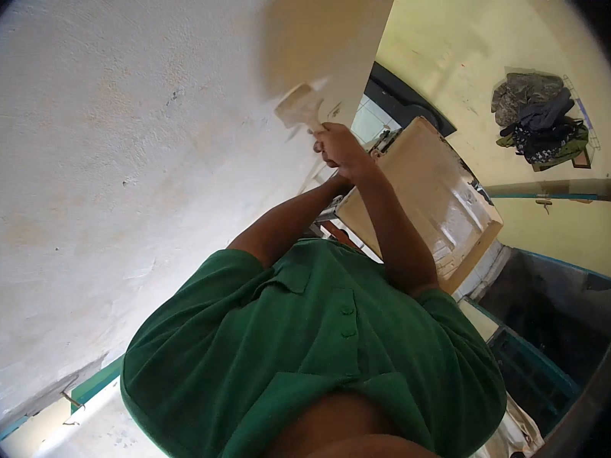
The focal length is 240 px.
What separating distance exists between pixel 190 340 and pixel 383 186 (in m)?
0.32

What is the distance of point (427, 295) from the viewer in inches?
11.91

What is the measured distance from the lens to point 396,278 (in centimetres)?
33.5

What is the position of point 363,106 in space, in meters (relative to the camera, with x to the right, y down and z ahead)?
(0.542, -1.101, 1.878)

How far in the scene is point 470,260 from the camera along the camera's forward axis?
1.472ft

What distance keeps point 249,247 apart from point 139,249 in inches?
10.86

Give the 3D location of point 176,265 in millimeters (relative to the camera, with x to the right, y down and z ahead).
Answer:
(-423, 120, 682)

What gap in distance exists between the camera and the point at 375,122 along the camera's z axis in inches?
73.87

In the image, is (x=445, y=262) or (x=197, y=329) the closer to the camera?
(x=197, y=329)

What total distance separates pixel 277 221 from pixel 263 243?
46 millimetres

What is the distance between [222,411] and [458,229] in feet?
1.80

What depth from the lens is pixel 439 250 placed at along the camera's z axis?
472mm

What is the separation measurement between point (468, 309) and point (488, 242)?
192.9 centimetres

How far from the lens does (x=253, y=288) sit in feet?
0.84

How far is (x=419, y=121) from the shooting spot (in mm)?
406

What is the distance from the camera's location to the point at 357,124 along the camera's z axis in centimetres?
199.5

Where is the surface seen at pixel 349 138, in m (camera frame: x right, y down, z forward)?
(0.069, -0.138, 0.338)

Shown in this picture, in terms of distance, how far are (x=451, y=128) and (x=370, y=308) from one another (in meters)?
1.89

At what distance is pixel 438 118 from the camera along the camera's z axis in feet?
5.00
